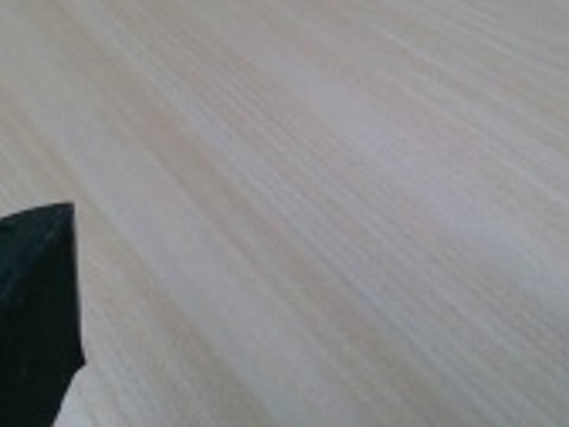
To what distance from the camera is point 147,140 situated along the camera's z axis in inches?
7.61

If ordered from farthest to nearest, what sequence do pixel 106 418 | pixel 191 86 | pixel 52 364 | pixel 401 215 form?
1. pixel 191 86
2. pixel 401 215
3. pixel 106 418
4. pixel 52 364

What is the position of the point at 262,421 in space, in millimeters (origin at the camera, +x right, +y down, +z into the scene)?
(-4, 40, 144)

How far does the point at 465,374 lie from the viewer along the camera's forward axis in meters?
0.145

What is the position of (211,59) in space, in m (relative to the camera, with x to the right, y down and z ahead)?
(-0.021, -0.044, 0.210)

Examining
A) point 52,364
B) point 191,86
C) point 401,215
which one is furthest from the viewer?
point 191,86

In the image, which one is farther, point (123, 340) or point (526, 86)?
point (526, 86)

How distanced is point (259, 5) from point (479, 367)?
12.9 centimetres

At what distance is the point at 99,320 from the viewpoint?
0.162 m

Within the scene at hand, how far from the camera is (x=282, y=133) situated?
18.9cm

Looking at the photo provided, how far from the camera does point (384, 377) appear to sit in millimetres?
147

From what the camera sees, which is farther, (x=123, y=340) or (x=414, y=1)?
(x=414, y=1)

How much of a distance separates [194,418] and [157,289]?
0.105 ft

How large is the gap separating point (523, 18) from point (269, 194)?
9.0 centimetres

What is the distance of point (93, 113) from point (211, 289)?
0.069 metres

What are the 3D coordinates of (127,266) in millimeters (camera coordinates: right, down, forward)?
(-36, 12, 170)

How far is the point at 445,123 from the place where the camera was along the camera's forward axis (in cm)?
18.5

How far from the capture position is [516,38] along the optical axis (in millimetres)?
200

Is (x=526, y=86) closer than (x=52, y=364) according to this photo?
No

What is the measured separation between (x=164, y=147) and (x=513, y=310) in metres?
0.095

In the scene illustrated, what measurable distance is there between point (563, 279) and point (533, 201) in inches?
0.82

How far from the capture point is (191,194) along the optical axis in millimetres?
181

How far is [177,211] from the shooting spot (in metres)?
0.178
